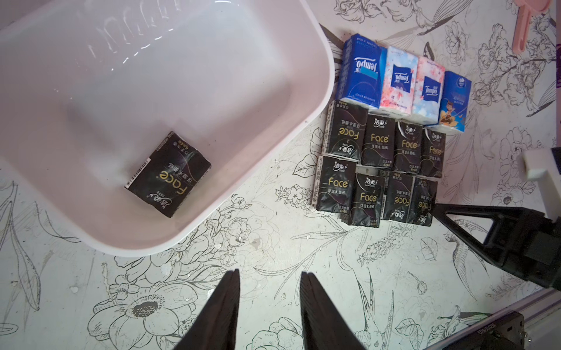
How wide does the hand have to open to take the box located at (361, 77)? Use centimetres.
5.3 cm

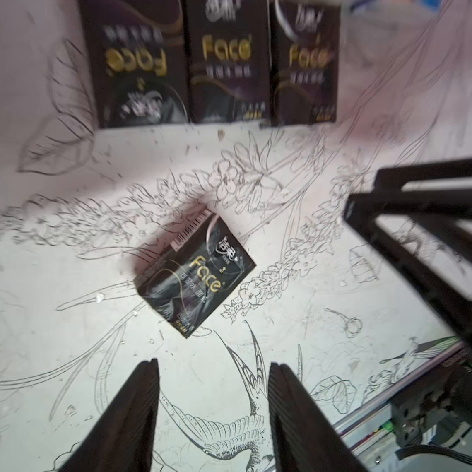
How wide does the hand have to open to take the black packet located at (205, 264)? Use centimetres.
6.1 cm

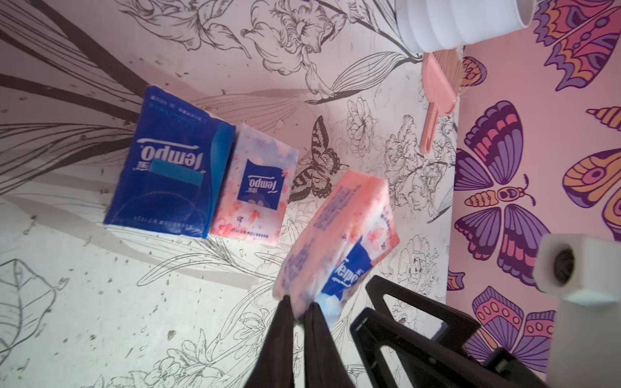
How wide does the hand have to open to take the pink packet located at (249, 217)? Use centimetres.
4.7 cm

